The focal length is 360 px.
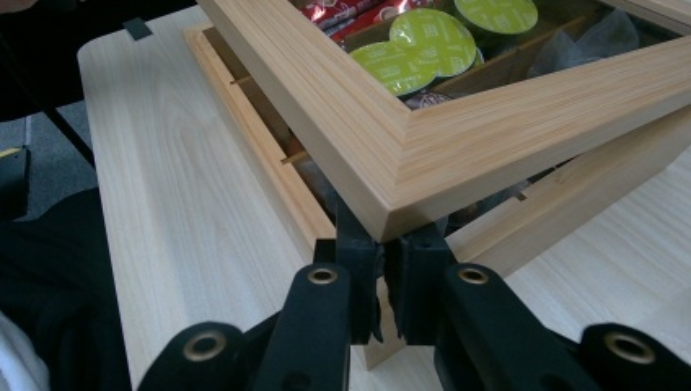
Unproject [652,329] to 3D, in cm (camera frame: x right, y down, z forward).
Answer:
(15.2, 6.7, 17.4)

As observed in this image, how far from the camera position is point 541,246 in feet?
0.613

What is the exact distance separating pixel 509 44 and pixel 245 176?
7.56 inches

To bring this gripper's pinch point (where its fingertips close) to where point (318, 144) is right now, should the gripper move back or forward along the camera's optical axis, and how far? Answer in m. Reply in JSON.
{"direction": "back", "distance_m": 0.019}

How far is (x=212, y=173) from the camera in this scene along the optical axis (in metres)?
0.258

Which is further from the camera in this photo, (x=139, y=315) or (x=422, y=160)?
(x=139, y=315)

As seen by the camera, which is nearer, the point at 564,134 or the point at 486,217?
the point at 564,134

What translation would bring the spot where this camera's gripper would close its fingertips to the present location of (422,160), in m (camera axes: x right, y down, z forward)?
(0.009, -0.015, -0.029)

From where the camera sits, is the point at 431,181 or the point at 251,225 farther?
the point at 251,225

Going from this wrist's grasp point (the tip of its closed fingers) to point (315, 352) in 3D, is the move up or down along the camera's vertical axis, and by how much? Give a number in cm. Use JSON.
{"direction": "down", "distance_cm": 1.7}

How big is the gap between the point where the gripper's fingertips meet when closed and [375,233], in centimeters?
3.1

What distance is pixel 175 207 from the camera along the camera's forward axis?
24.2cm

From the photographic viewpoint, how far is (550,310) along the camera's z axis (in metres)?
0.183

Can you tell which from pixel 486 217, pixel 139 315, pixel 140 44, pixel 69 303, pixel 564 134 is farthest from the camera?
pixel 140 44

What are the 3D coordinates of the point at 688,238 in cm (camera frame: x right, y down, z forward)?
(19.5, 2.5, 20.0)

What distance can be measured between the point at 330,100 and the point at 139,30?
0.400m

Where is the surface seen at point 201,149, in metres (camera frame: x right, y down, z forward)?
(-0.111, -0.036, 0.273)

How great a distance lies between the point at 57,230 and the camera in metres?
0.334

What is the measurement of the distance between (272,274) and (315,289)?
0.487 ft

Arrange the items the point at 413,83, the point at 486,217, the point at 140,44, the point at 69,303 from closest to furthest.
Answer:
1. the point at 486,217
2. the point at 413,83
3. the point at 69,303
4. the point at 140,44

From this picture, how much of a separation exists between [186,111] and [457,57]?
22.2 cm

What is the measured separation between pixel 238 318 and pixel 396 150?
15.2cm

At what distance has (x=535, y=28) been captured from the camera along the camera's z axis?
0.216m

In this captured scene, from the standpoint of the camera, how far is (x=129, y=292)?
20.8 cm

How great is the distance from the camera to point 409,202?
7.5 cm

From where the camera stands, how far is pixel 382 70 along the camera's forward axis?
0.585 ft
